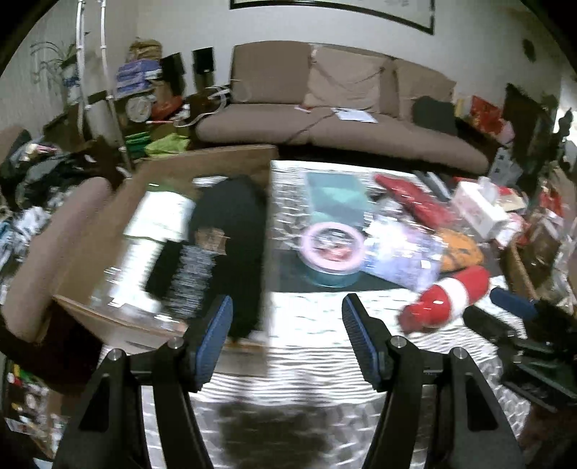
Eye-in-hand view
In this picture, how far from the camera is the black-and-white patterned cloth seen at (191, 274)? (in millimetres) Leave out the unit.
278

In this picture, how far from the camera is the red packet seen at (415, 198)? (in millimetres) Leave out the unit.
435

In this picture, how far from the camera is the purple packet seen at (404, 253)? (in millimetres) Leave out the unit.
361

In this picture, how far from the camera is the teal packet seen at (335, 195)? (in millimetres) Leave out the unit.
529

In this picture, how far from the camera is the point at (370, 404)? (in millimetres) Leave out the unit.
221

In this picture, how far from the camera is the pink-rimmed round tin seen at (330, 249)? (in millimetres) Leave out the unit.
354

